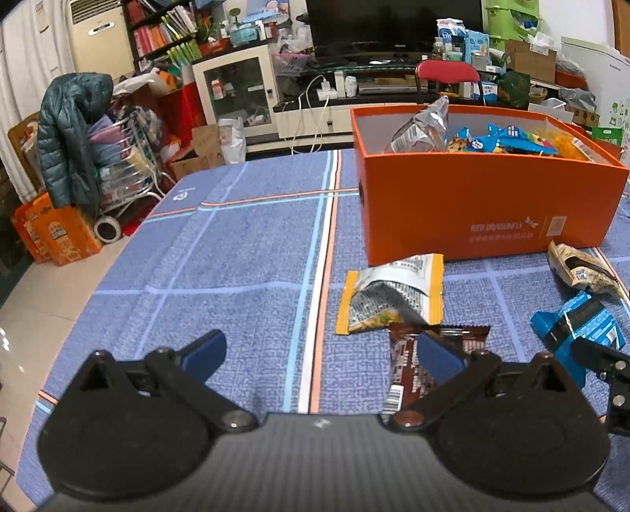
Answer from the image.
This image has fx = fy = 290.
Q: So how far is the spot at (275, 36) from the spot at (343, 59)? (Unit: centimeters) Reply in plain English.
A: The distance separating the spot at (275, 36) and the spot at (343, 59) is roughly 43.0cm.
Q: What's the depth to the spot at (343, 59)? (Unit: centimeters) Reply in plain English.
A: In camera coordinates, the spot at (343, 59) has a depth of 138.1cm.
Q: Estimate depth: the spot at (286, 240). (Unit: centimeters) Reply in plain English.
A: The spot at (286, 240) appears at a camera distance of 30.7cm.
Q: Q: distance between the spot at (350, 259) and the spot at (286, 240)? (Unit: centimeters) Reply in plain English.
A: The segment joining the spot at (350, 259) and the spot at (286, 240) has a length of 7.5cm.
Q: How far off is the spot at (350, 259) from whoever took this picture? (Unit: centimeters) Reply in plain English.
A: The range from the camera to the spot at (350, 259) is 27.2cm.
